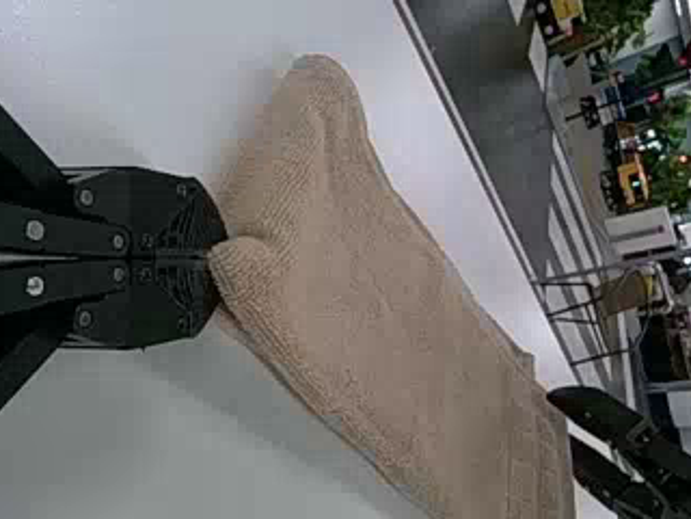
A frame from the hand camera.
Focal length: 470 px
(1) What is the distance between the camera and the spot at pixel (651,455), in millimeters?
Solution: about 323 millimeters
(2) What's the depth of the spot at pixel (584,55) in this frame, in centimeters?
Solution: about 786.2 centimeters
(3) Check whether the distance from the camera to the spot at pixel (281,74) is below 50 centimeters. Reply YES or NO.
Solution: YES
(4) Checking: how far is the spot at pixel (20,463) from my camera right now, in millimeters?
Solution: about 170 millimeters
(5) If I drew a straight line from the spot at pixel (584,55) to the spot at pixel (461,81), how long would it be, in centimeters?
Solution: about 604.6 centimeters
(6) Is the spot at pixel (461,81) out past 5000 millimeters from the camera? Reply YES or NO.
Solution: NO
